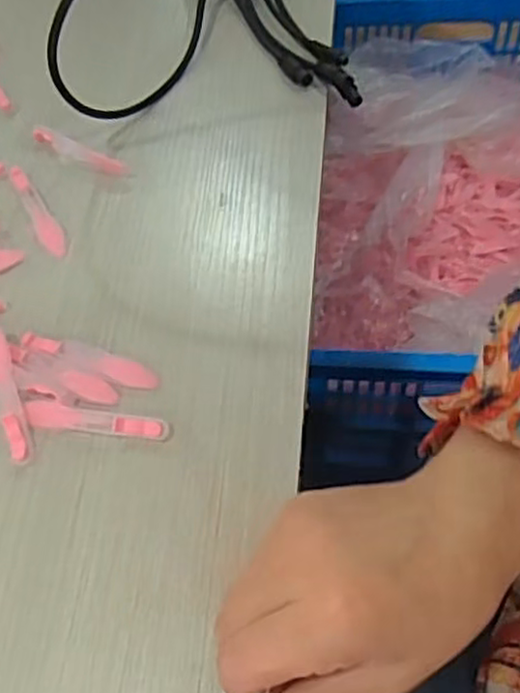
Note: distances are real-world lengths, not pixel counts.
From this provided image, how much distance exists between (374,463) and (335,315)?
0.23 metres

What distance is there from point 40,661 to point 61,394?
12.6 centimetres

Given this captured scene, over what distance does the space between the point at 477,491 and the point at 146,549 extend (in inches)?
5.76

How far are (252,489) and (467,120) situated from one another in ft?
2.66

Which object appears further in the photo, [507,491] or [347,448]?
[347,448]

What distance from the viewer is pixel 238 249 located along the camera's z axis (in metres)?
0.41

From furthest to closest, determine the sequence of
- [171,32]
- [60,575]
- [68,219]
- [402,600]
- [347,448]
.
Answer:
[347,448]
[171,32]
[68,219]
[60,575]
[402,600]

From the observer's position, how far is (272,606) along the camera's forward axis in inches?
9.28

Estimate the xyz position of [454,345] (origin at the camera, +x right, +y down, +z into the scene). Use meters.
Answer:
(0.226, 0.000, 0.831)

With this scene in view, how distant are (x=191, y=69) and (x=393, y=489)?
33.4 cm

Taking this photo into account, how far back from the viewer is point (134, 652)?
29.1 centimetres

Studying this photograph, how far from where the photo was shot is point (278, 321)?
14.85 inches

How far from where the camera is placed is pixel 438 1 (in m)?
1.11

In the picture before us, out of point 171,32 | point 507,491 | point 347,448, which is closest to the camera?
point 507,491

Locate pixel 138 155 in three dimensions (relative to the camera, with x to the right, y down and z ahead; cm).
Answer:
(-7.7, -11.9, 45.0)

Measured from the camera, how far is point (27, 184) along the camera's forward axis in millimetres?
440

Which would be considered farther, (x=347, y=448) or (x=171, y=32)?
(x=347, y=448)

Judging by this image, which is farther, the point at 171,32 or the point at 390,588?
the point at 171,32

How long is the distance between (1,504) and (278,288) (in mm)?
181

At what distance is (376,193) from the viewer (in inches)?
38.65

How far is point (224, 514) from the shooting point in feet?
1.06

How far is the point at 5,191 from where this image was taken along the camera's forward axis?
0.45 m

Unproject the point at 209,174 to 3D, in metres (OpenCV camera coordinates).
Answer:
(-0.032, -0.106, 0.443)
